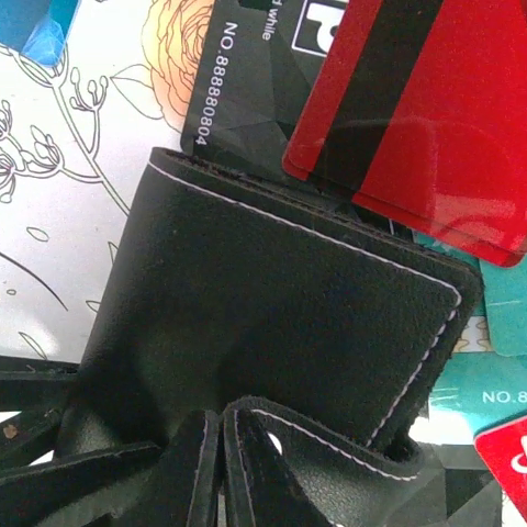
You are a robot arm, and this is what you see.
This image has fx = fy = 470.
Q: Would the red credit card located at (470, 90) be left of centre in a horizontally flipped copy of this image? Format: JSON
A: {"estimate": "yes"}
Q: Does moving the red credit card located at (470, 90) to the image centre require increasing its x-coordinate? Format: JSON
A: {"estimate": "no"}
